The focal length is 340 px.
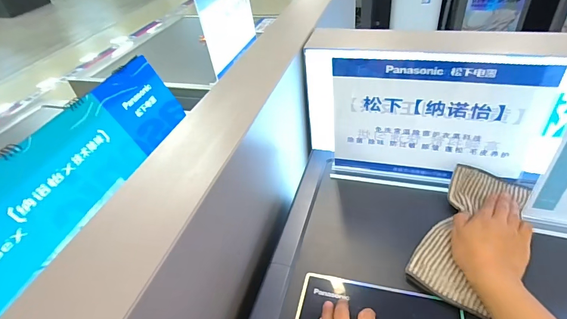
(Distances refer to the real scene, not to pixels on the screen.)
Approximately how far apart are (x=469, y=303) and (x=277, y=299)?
0.763 ft

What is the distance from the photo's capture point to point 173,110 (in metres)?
0.78

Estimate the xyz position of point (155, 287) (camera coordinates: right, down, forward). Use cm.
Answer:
(-12.1, 12.2, 33.4)

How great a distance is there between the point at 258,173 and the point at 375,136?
19.9cm

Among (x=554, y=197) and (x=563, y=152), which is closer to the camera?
(x=563, y=152)

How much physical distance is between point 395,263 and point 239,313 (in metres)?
0.23

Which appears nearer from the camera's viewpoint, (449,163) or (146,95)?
(449,163)

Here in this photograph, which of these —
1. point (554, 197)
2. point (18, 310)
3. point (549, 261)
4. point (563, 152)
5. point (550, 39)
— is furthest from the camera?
point (550, 39)

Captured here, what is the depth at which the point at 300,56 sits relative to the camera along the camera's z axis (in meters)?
0.65

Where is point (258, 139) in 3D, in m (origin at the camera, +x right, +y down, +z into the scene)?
(-0.036, -0.030, 0.499)

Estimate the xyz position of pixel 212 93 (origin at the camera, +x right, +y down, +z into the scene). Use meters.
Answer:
(-0.115, -0.108, 0.555)

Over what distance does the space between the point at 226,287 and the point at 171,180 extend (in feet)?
0.55

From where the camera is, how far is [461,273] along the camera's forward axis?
1.399 feet

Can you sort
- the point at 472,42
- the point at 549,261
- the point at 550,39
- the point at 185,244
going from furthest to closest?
1. the point at 472,42
2. the point at 550,39
3. the point at 549,261
4. the point at 185,244

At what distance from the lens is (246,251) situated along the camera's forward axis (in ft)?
1.67

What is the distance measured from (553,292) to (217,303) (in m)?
0.50

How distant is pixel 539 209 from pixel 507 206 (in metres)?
0.04

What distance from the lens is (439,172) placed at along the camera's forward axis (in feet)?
1.81

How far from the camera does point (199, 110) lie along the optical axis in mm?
513

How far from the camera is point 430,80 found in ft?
1.47

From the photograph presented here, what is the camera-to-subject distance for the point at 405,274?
441 millimetres

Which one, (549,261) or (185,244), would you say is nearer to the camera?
(185,244)

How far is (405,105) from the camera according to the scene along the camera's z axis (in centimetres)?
49.3
